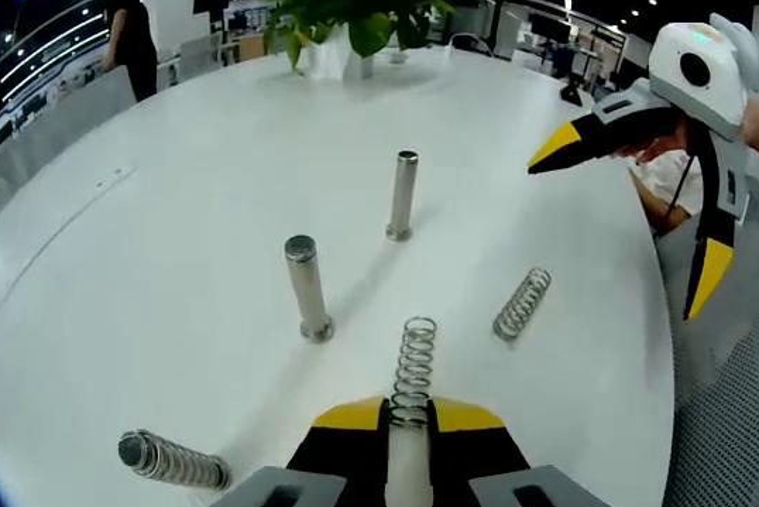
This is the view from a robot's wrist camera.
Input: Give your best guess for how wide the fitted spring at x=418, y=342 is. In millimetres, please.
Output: The fitted spring at x=418, y=342: about 17 millimetres.
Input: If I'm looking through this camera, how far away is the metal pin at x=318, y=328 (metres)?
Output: About 0.140 metres from the camera.
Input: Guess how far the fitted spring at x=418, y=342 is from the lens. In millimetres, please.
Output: About 149 millimetres from the camera.
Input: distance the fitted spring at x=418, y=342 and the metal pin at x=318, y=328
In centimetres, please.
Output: Roughly 5.1 centimetres.
